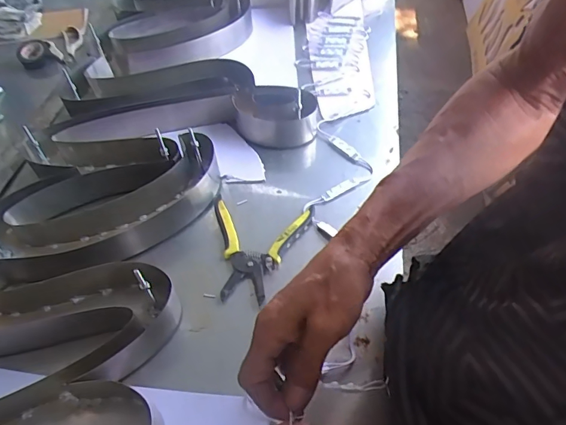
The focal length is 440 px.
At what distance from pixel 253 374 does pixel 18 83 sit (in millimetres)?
797

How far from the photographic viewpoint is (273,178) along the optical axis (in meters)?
0.650

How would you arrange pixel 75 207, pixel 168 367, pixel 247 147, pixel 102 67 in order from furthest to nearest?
pixel 102 67, pixel 247 147, pixel 75 207, pixel 168 367

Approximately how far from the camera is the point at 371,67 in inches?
31.18

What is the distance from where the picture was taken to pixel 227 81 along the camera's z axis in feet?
2.349

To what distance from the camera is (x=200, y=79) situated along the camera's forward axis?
0.716 m

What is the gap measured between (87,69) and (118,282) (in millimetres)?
428

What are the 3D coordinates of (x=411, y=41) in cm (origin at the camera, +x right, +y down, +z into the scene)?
(68.0, -90.8, 232.0)

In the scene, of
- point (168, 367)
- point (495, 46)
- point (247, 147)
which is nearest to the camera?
point (168, 367)

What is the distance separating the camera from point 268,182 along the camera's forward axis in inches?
25.23

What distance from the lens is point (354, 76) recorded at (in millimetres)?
782

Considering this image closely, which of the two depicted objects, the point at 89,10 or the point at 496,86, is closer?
the point at 496,86

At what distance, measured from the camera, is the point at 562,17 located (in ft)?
0.954

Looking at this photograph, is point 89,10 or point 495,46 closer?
point 89,10

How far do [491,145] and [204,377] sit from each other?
37.7 centimetres

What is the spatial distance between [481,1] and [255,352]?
8.085 ft

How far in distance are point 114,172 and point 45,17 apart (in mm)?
588

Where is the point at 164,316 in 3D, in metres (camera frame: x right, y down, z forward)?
(-0.132, 0.116, 0.488)

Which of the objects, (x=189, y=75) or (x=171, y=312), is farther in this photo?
(x=189, y=75)

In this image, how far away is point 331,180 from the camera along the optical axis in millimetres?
651

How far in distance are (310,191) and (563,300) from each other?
0.420 metres

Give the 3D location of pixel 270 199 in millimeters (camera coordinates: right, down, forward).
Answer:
(-17, -19, 620)

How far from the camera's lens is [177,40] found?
81.4cm
